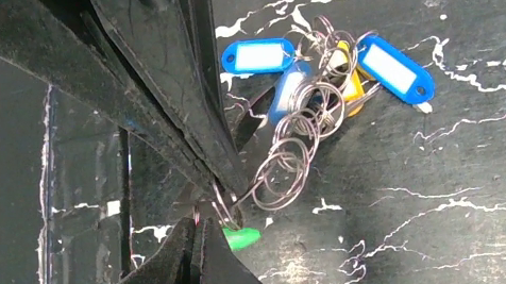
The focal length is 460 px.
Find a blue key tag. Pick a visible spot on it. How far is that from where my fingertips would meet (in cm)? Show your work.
Where the fingertips would meet: at (196, 227), depth ≈ 14.9 cm
Blue key tag: at (384, 62), depth ≈ 24.9 cm
Ahead = object depth - fingertip depth = 24.9 - 14.9 = 10.0 cm
Right of the fingertips ≈ 9.6 cm
Down from the fingertips ≈ -7.8 cm
Straight-line distance = √(ahead² + right² + down²) = √(10.0² + 9.6² + (-7.8)²) = 15.9 cm
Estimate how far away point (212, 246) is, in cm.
11.3
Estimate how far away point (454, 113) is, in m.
0.245
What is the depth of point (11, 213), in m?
0.355
